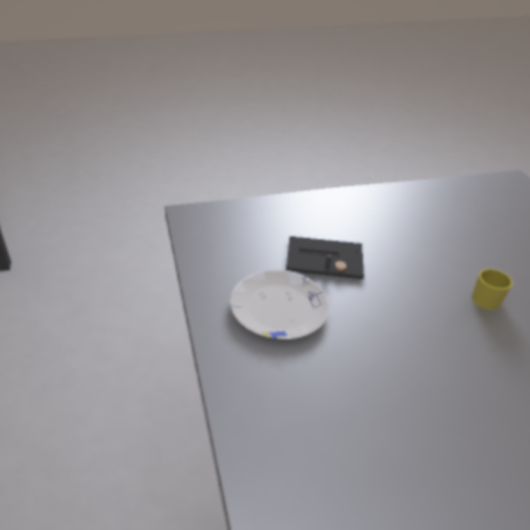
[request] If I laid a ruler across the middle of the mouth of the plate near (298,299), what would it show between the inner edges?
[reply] about 152 millimetres
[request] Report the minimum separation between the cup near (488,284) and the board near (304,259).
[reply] about 177 millimetres
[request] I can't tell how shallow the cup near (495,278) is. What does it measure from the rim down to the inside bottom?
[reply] about 45 millimetres
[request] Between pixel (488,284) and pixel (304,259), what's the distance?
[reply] about 300 millimetres
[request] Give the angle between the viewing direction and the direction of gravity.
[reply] about 50 degrees
